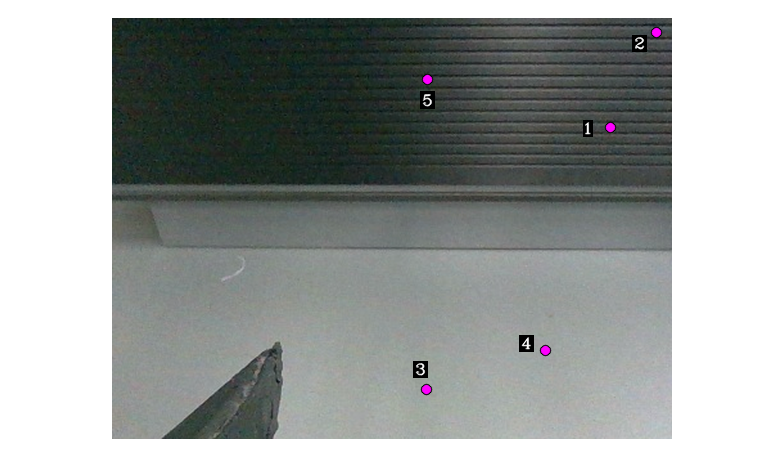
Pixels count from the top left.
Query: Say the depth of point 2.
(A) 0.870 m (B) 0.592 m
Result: A
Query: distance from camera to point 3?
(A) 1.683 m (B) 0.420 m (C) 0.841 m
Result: C
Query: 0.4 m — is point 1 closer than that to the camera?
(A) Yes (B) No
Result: B
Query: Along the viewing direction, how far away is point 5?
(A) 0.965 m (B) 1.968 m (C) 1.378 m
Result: A
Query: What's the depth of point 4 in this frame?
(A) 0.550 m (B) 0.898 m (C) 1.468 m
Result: B
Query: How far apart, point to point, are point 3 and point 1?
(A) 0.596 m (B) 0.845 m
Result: A
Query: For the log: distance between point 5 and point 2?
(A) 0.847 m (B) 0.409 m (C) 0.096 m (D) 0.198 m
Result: B
